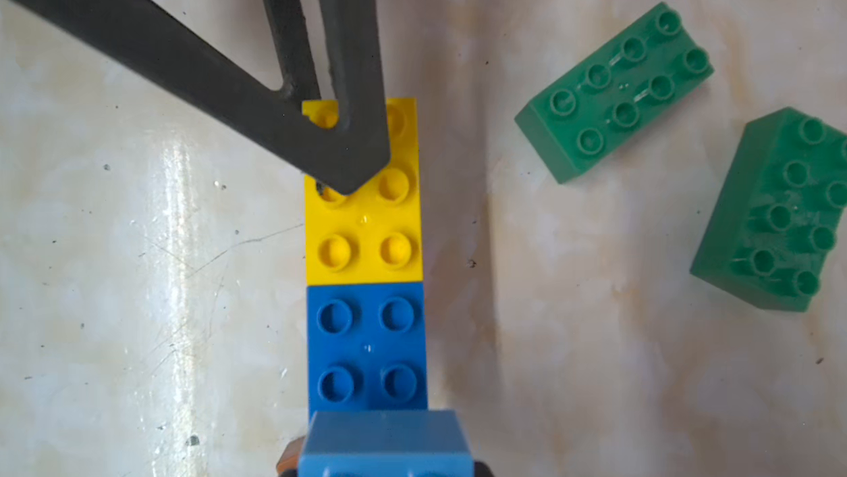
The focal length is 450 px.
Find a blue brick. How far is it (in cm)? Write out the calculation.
Location: (364, 319)
Edges: (309, 351), (425, 346)
Apparent size = sqrt((425 - 309)**2 + (351 - 346)**2) = 116 px
Real size ~ 3.1 cm
Depth = focal length * real size / apparent size = 450 * 3.1 / 116 = 12.0 cm
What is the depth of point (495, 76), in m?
0.187
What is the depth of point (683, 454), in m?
0.177
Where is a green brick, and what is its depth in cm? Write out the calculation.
Location: (580, 119)
Edges: (587, 57), (641, 128)
Apparent size = sqrt((641 - 587)**2 + (128 - 57)**2) = 89 px
Real size ~ 3.1 cm
Depth = focal length * real size / apparent size = 450 * 3.1 / 89 = 15.7 cm
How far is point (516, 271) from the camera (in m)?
0.181
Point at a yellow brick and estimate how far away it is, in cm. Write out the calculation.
Location: (360, 228)
Edges: (305, 194), (419, 189)
Apparent size = sqrt((419 - 305)**2 + (194 - 189)**2) = 114 px
Real size ~ 3.1 cm
Depth = focal length * real size / apparent size = 450 * 3.1 / 114 = 12.2 cm
